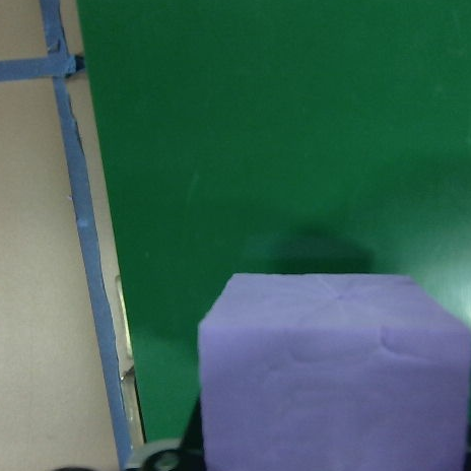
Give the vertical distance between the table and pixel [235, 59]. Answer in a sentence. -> It's 74mm up.
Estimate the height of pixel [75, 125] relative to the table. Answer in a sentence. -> It's 0mm up.
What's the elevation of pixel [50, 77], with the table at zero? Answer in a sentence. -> Its height is 0mm.
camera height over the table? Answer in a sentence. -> The camera is at 241mm.
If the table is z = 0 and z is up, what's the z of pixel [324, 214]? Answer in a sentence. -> Its height is 76mm.
